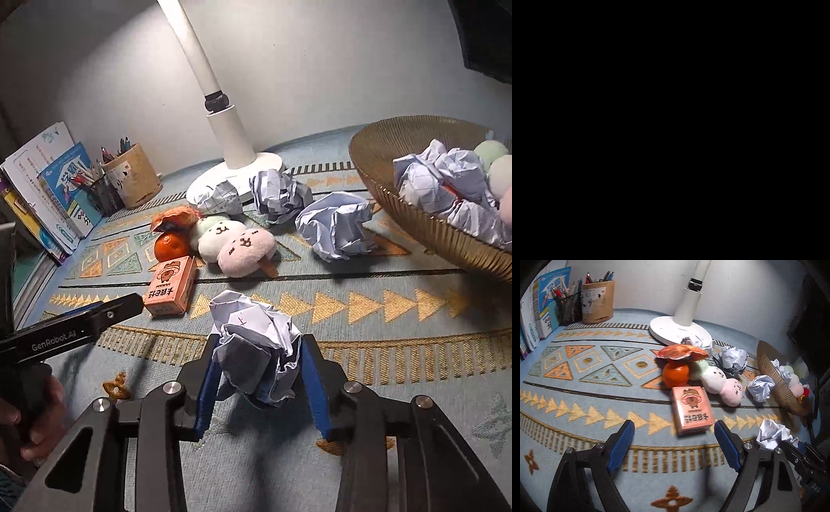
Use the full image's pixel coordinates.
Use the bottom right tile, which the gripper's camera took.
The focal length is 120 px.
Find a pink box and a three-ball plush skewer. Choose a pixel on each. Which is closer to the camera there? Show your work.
Pink box: at (691, 408), depth ≈ 13.8 cm
Three-ball plush skewer: at (715, 380), depth ≈ 16.7 cm
Compare the depths: 13.8 < 16.7
Answer: pink box
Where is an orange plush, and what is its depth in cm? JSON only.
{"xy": [681, 353], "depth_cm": 14.0}
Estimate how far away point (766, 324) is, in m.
0.32
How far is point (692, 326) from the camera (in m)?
0.29
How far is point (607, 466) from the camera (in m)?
0.05
